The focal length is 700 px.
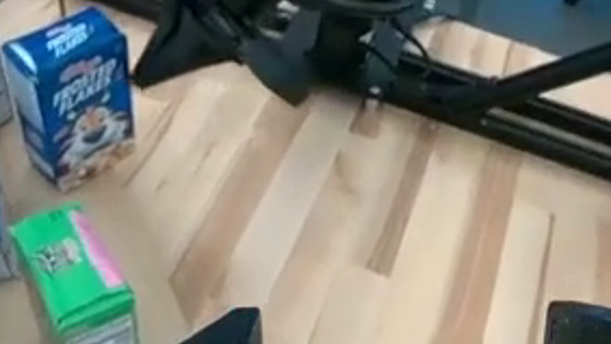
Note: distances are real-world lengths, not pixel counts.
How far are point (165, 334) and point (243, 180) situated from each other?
0.207m

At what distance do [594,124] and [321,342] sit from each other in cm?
42.8

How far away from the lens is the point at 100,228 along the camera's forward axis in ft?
1.812

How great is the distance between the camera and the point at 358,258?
63.6 cm

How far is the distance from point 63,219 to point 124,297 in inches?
2.30

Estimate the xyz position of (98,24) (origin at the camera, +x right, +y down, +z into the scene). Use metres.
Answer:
(-0.146, -0.103, 0.510)

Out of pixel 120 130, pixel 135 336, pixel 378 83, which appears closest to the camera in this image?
pixel 135 336

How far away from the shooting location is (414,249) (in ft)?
2.143

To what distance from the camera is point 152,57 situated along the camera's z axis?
1.678ft

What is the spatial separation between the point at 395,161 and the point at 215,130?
7.33 inches

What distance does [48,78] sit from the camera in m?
0.488

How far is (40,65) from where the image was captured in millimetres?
480

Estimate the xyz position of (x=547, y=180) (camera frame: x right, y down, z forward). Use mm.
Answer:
(262, 10, 749)

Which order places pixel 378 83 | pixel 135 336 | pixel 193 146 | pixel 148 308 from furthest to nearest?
pixel 378 83 > pixel 193 146 > pixel 148 308 > pixel 135 336

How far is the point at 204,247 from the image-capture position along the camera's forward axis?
615mm

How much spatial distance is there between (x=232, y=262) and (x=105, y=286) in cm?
25.0

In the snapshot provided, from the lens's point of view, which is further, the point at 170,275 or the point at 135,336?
the point at 170,275

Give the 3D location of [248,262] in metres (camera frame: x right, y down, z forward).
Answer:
(-0.050, 0.080, 0.612)

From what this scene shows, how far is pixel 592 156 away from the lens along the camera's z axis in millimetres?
760

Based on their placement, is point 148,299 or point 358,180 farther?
point 358,180

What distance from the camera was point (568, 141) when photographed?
2.524 feet

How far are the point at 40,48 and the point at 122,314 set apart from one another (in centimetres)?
21.1

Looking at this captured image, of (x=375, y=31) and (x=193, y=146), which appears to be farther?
(x=375, y=31)
